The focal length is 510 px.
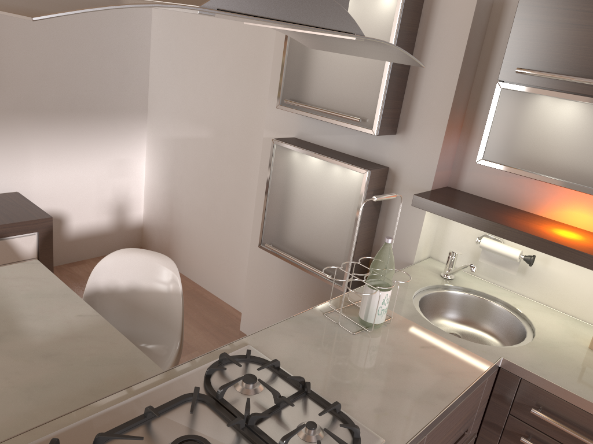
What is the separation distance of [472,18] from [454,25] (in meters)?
0.07

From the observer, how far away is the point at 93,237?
3.86 metres

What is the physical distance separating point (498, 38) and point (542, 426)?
1.46m

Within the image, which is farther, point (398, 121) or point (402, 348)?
point (398, 121)

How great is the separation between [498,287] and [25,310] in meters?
1.87

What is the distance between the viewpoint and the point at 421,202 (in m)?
2.08

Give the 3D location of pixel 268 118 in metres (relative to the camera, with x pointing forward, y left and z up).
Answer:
(2.80, 0.15, 0.56)

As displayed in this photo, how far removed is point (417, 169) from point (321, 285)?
0.85 metres

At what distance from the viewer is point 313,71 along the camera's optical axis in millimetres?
2339

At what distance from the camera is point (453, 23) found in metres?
2.03

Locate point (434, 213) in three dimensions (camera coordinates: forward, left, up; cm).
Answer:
(205, -55, 4)

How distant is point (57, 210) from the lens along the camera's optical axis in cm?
358

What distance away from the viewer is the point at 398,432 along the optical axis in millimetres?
1284

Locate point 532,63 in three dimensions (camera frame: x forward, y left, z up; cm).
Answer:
(171, -78, 53)

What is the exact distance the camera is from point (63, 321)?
5.83ft

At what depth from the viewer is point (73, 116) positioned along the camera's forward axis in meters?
3.44

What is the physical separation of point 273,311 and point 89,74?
2001 mm

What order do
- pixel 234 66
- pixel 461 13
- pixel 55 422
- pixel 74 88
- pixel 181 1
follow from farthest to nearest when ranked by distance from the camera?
pixel 74 88, pixel 234 66, pixel 461 13, pixel 55 422, pixel 181 1

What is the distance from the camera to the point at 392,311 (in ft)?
6.16

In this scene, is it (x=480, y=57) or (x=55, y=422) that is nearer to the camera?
(x=55, y=422)

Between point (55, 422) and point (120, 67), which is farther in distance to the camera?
point (120, 67)

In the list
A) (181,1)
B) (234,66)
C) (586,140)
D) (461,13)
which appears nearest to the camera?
(181,1)

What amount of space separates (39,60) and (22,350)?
2.23 meters
